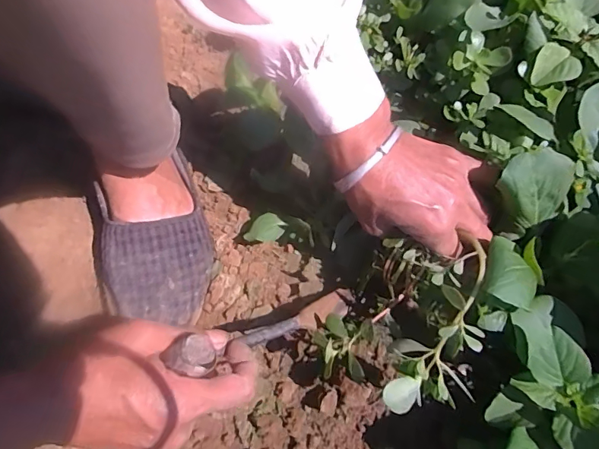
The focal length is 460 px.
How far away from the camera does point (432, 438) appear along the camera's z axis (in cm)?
35.6

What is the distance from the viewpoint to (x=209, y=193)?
47.1 cm

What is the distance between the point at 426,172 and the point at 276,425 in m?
0.23

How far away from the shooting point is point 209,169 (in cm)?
47.9

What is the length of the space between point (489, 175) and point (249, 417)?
27.4cm

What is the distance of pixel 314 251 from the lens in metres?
0.44

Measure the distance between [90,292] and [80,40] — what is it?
304 millimetres

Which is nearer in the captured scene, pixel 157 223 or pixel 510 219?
pixel 510 219

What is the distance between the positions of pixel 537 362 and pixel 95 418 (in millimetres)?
266

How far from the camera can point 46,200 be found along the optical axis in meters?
0.50

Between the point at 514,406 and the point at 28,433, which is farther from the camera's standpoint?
the point at 514,406

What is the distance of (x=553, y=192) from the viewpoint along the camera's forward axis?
0.33m

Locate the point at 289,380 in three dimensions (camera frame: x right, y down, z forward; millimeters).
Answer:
(-9, 135, 398)

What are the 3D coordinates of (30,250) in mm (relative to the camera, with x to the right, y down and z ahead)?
(-279, 27, 473)

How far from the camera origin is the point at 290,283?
0.44 metres

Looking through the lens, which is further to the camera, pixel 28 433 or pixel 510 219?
pixel 510 219

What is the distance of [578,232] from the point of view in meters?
0.33

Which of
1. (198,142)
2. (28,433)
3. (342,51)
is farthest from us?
(198,142)

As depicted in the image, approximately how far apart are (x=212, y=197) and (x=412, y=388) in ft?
0.89

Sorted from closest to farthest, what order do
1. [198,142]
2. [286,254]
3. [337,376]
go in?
[337,376] < [286,254] < [198,142]

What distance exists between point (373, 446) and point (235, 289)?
0.570 ft

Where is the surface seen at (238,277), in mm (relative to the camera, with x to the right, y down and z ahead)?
(-57, 49, 425)

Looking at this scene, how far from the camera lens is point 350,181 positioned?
1.057 ft
